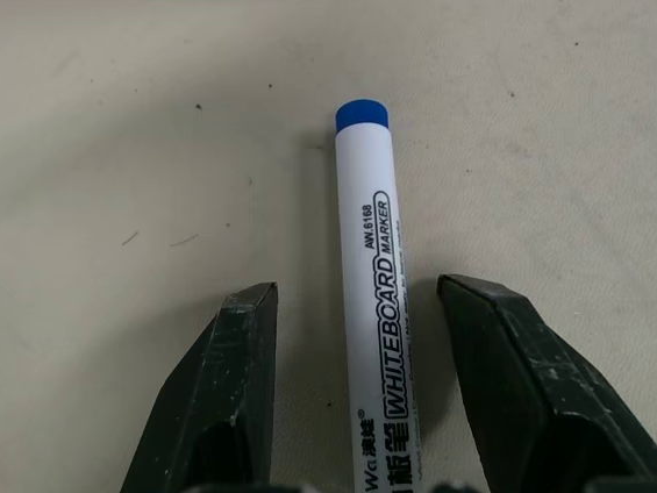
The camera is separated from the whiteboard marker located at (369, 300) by 3.8 inches.
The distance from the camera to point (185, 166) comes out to 5.0 inches.
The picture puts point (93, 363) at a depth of 4.4 inches.
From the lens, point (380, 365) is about 3.6 inches away.
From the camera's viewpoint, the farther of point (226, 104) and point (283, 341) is point (226, 104).
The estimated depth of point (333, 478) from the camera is 3.9 inches.
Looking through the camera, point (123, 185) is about 5.0 inches away.
